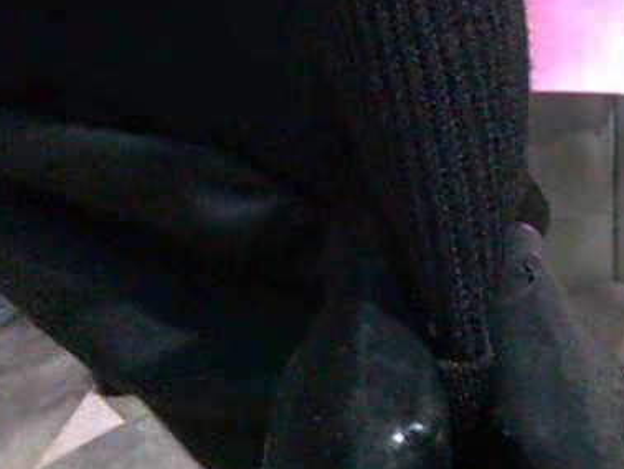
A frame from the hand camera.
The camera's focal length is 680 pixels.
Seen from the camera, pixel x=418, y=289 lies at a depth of 2.6 inches.
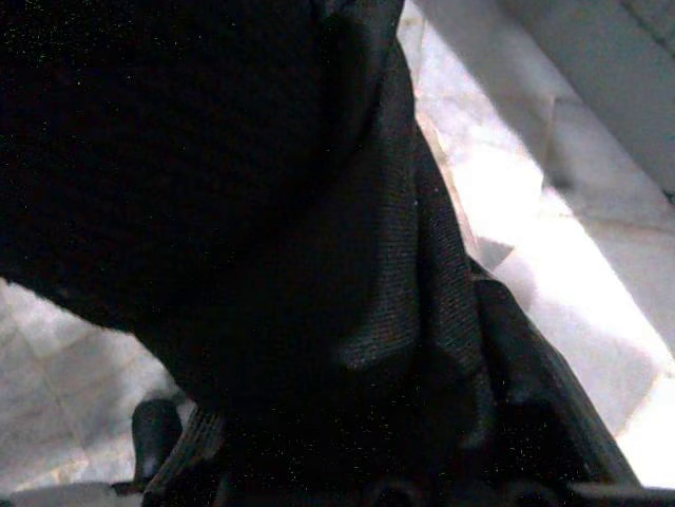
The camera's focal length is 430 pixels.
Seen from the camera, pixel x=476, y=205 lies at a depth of 26.5 inches.
